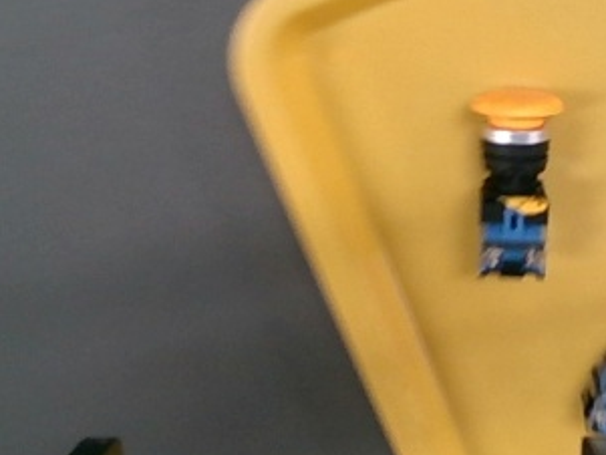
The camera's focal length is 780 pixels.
(1) Which is nearer to the camera, would you say: the surface at (x=238, y=164) or the surface at (x=21, y=351)?
Solution: the surface at (x=238, y=164)
(2) Let me know whether the surface at (x=554, y=327) is farther from the camera than 20 centimetres. True or false?
Solution: true
(3) How far apart are the surface at (x=238, y=164) and the surface at (x=127, y=228) in real space, point to point? Measure in cm.
Solution: roughly 7.0 centimetres
(4) How far is the surface at (x=439, y=292) from me, looking through this camera? Measure in cm.
Solution: roughly 37.7 centimetres
(5) Judging from the image, how far is the surface at (x=365, y=369) from the surface at (x=21, y=351)? Measure in cm.
Solution: roughly 19.8 centimetres
(6) I'd like the distance from the camera to the surface at (x=206, y=87). Measure in cm.
Solution: roughly 37.2 centimetres
